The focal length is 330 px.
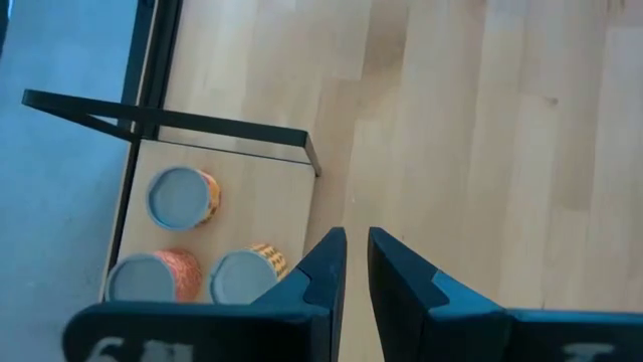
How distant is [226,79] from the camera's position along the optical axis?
40.6cm

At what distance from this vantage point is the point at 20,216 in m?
1.268

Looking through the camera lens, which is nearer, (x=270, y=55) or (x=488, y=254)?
(x=488, y=254)

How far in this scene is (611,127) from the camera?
37.8 centimetres

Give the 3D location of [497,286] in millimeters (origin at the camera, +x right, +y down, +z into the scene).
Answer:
(198, 116, 369)

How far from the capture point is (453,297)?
0.201 feet

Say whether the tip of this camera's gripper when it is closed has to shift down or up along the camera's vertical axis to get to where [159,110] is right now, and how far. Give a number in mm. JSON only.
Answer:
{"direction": "up", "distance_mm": 69}

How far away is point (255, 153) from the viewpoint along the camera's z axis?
396mm

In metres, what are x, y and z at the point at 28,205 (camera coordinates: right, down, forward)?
(-1.166, 0.084, 1.270)

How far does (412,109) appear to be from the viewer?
0.392 meters

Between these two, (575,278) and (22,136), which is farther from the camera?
(22,136)

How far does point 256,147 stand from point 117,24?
53.10 inches

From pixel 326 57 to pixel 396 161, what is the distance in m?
0.155

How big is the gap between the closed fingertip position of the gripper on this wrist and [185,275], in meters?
0.249

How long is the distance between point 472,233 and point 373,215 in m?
0.116

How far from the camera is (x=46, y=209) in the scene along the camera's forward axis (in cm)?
126.5

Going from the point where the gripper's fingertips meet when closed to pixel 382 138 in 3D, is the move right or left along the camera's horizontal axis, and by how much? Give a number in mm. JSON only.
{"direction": "right", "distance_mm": 59}

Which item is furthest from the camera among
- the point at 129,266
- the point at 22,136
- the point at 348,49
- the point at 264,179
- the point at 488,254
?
the point at 22,136

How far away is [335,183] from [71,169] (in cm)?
134.6

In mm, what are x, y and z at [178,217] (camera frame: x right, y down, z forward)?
(-144, 33, 319)

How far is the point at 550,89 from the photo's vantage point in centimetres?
38.5

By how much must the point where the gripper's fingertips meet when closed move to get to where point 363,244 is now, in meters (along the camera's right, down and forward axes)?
(0.035, 0.052, 0.272)

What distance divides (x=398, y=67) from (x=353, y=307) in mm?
291

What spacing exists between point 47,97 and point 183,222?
0.483 ft

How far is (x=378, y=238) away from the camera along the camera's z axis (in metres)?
0.095

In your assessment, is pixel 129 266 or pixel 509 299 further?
pixel 509 299

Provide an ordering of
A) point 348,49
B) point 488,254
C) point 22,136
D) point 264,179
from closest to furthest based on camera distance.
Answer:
point 264,179
point 488,254
point 348,49
point 22,136
